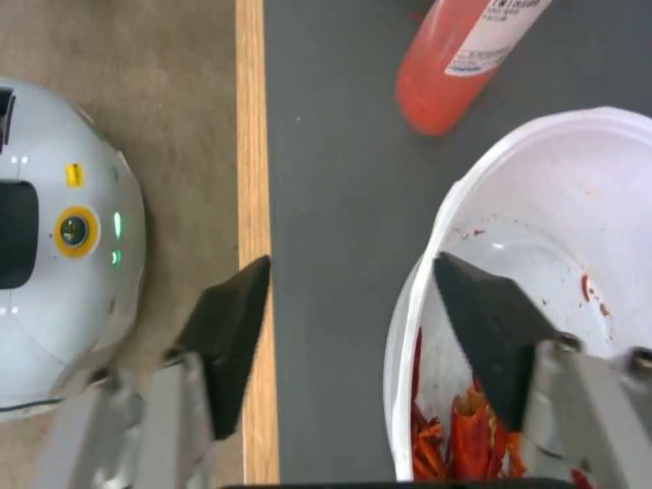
(1) How much further from the lens than the point at (533, 285) is the point at (150, 34)? (Unit: m) Reply in plain English.
Solution: 0.797 m farther.
(2) Give me the range from the camera to the point at (250, 109). (Unit: m) Reply in plain English.
Solution: The camera is 0.246 m from the point at (250, 109).
(3) What's the length of the vector from the point at (250, 109) to the point at (164, 113)? (Unit: m) Reply in plain English.
Solution: approx 0.939 m
(4) Compare the depth of the point at (388, 332) and the point at (164, 113). Which is farther? Reply in plain English.
Solution: The point at (164, 113) is further.
